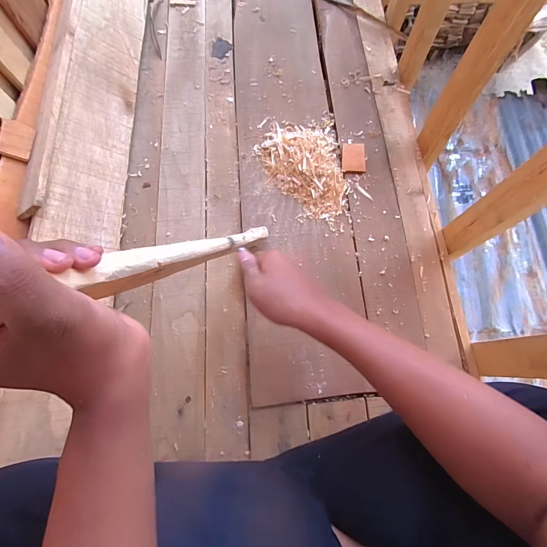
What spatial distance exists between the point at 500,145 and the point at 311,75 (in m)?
0.859

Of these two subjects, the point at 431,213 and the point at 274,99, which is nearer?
the point at 431,213

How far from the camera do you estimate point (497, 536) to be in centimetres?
30.7

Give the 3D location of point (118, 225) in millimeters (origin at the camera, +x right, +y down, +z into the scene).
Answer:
(-268, -85, 558)

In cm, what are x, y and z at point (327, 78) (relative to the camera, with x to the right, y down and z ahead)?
(11.8, -42.9, 67.0)

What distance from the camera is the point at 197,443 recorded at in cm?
48.8

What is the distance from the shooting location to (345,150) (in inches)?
24.03

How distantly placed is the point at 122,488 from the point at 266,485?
7.58 inches

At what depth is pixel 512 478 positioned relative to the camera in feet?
0.849

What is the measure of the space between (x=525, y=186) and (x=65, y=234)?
653 millimetres

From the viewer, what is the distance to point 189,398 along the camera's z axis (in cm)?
50.1

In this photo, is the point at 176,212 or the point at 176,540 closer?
the point at 176,540

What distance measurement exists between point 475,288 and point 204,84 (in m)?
1.010

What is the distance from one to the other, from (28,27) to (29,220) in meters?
0.384

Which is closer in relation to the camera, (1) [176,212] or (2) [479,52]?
(2) [479,52]

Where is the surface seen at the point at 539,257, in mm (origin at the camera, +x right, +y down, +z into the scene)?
(925, -59, 1078)

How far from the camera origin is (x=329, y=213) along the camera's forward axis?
0.577m

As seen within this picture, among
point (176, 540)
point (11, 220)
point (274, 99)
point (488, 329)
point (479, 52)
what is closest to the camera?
point (176, 540)

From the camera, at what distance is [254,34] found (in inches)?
27.69

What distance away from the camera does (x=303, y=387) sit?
1.649 ft

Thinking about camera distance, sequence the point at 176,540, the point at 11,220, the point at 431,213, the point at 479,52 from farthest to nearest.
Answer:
1. the point at 431,213
2. the point at 11,220
3. the point at 479,52
4. the point at 176,540

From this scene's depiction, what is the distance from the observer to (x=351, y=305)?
536 millimetres

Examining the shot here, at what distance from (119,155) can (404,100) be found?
59.3 centimetres
